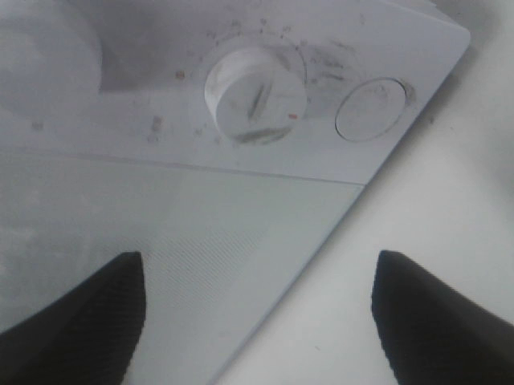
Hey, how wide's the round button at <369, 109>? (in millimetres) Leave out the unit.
34
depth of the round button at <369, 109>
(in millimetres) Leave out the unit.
186
